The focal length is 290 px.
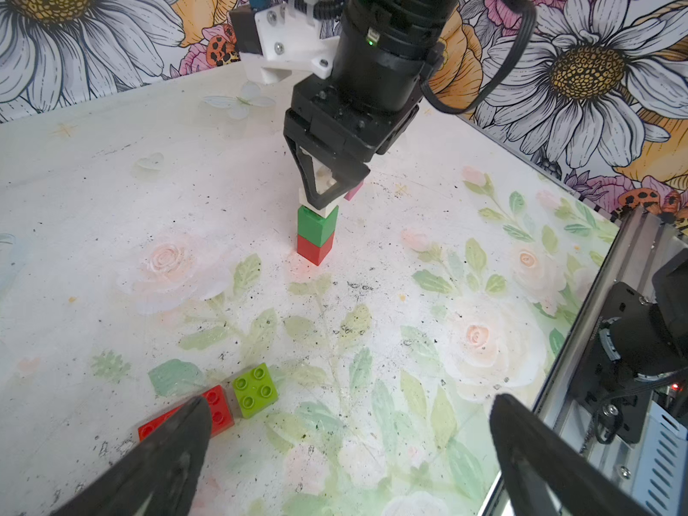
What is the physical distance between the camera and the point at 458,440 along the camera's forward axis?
10.71 inches

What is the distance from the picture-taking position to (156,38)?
48.5cm

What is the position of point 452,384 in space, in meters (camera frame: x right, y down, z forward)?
(0.112, 0.121, 0.298)

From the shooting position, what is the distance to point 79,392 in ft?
0.85

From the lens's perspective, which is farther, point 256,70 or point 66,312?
point 66,312

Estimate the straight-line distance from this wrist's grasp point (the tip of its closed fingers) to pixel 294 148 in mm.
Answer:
183

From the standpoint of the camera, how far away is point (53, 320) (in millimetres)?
285

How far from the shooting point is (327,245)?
33.9 centimetres

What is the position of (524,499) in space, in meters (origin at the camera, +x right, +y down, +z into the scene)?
(0.051, 0.063, 0.081)

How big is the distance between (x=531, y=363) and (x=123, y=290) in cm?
44.3

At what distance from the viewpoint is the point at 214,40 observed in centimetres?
54.7

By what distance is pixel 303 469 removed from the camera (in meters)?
0.25

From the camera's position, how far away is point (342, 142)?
0.626 ft

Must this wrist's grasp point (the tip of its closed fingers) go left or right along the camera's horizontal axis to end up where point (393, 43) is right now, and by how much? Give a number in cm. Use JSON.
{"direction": "right", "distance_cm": 2.5}

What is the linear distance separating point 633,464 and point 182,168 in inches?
23.72

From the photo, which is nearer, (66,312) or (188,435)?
(188,435)

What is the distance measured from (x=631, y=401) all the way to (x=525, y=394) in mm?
112

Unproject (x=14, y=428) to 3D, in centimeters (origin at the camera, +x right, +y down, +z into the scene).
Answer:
(-25.8, 12.5, 24.1)

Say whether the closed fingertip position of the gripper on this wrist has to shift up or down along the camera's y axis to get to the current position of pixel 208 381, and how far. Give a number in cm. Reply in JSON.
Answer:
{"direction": "down", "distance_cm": 5.8}

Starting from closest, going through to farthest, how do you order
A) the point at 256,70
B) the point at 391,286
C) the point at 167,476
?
the point at 167,476 < the point at 256,70 < the point at 391,286

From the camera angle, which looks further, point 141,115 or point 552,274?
point 141,115

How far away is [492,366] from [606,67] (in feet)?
1.63

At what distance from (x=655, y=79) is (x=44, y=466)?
823 mm

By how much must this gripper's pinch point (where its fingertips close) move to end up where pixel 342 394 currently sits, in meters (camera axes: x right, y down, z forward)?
(-0.005, 0.074, 0.184)

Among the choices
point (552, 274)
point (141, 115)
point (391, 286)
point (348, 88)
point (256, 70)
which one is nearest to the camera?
point (348, 88)

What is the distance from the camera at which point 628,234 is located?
453 mm

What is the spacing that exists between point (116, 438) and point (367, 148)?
290 millimetres
